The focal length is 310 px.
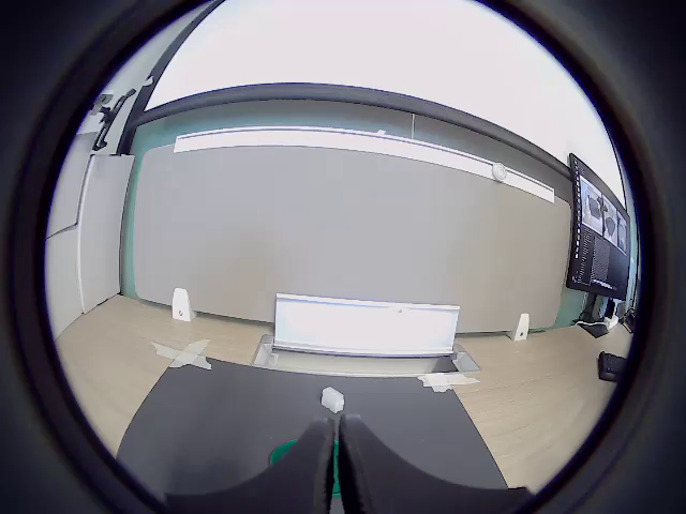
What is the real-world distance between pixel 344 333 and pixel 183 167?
408 millimetres

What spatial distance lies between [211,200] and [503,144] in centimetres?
56.6

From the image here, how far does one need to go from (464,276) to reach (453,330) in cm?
9.8

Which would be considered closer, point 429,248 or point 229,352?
point 229,352

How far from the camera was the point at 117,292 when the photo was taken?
50.1 cm

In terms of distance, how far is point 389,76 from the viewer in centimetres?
42.6

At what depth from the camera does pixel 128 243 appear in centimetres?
50.4

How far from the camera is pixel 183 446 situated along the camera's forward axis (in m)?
0.181

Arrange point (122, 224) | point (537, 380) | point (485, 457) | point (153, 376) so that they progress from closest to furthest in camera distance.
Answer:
point (485, 457), point (153, 376), point (537, 380), point (122, 224)

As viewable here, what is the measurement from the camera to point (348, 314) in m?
0.489

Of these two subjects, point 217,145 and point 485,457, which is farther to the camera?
point 217,145

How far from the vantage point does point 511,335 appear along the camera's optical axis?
0.538 meters

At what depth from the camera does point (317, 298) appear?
1.595 feet

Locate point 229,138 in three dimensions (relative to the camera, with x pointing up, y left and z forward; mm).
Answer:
(212, 194, 425)

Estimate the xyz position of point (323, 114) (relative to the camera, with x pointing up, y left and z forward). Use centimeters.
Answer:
(26.7, 4.0, 46.9)

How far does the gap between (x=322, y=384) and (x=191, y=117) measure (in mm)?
556

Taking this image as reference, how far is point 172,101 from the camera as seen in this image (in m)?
0.415

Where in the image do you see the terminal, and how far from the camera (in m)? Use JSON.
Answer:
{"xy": [333, 399], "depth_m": 0.311}

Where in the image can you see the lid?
(281, 453)
